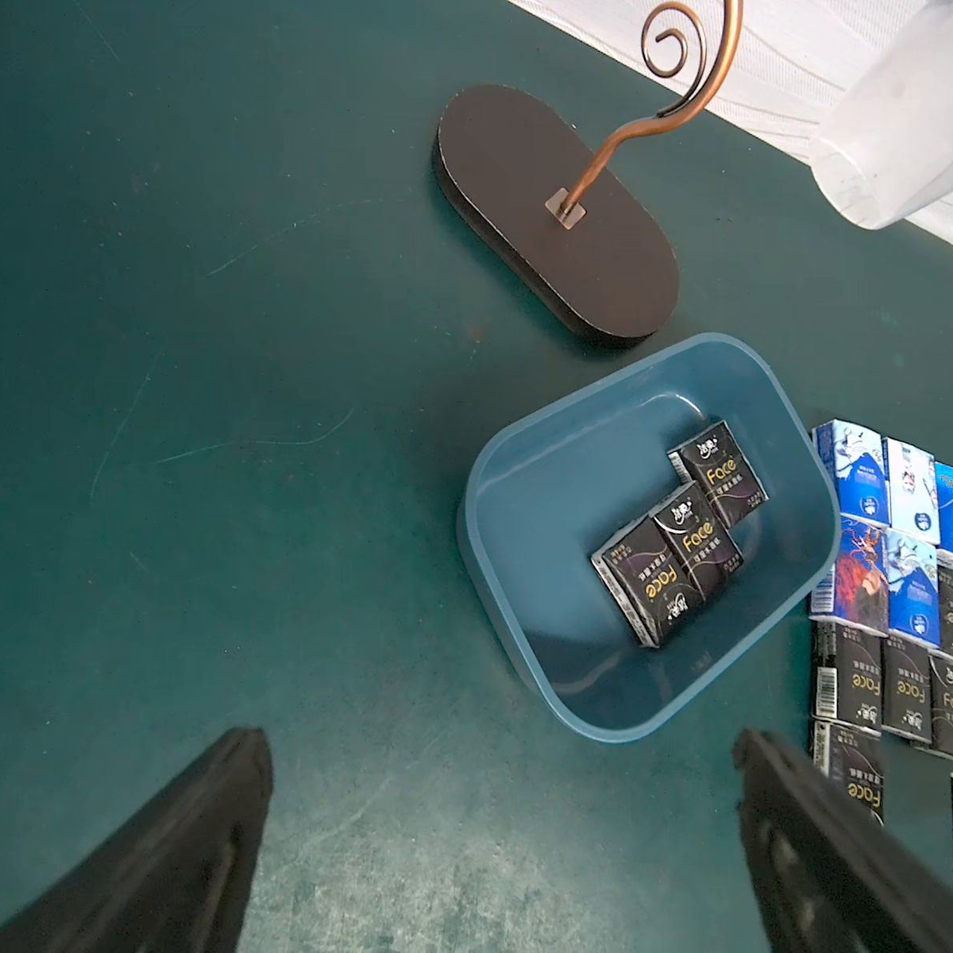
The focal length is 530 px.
how far from the storage box at pixel 542,495 are the gripper tips right now
No need to be exact. Don't use digits.
Ten inches
